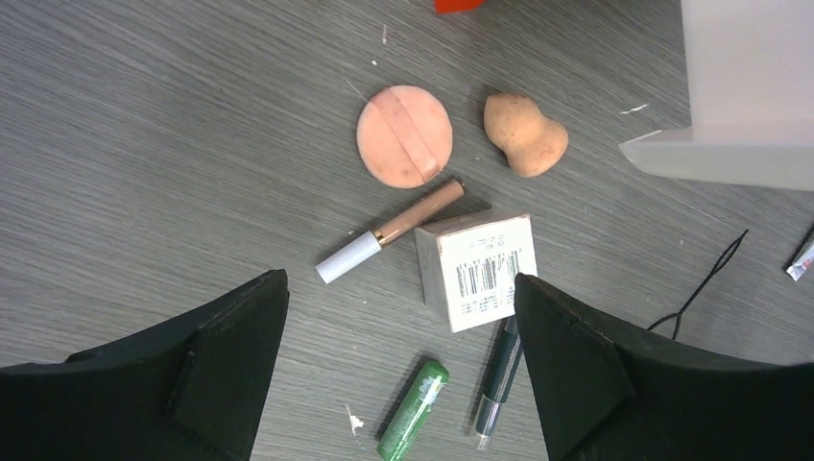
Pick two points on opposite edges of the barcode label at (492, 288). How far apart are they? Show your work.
Real size ≈ 3.0 cm
Opposite edges: (485, 257), (497, 306)
Size in the image = √((497 - 485)² + (306 - 257)²) = 50 px
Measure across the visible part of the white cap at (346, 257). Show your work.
Real size ≈ 3.9 cm
Opposite edges: (319, 275), (376, 239)
Size in the image = √((376 - 319)² + (275 - 239)²) = 67 px
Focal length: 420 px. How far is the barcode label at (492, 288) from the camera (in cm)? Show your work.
Depth = focal length × real size / size in the image = 420 × 3.0 / 50 = 25.2 cm
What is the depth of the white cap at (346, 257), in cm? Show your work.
Depth = focal length × real size / size in the image = 420 × 3.9 / 67 = 24.4 cm
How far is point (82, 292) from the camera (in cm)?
22.1
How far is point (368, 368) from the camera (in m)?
0.271
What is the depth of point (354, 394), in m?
0.271
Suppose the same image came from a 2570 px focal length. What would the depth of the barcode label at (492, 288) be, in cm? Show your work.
Depth = focal length × real size / size in the image = 2570 × 3.0 / 50 = 154.2 cm
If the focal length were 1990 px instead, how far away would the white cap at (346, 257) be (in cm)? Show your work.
Depth = focal length × real size / size in the image = 1990 × 3.9 / 67 = 115.8 cm
